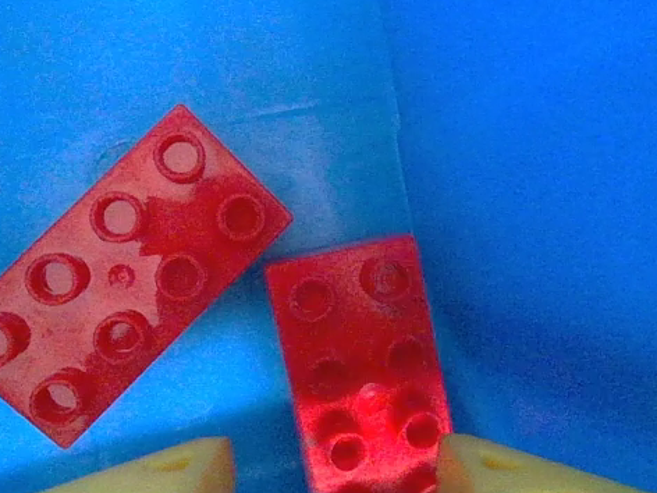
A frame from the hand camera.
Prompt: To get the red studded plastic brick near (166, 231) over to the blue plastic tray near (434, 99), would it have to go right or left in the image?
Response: right

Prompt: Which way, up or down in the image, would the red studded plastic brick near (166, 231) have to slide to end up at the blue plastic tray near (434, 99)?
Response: up

